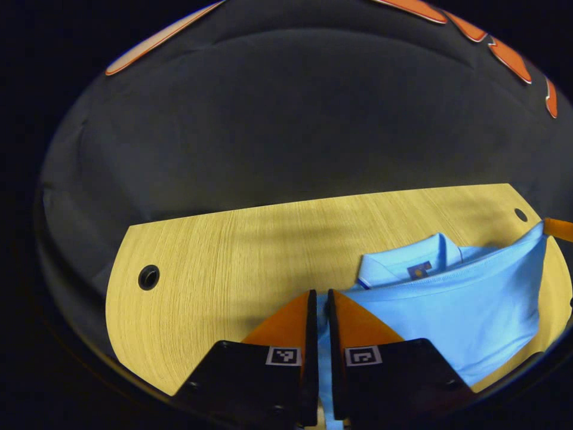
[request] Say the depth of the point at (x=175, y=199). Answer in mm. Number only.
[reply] 312
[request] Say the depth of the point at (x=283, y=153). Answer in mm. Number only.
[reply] 253
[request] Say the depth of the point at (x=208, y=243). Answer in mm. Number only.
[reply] 295
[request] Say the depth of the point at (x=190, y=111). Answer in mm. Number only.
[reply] 192
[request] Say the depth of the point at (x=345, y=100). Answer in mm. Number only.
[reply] 185
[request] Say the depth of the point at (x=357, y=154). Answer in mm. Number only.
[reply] 254
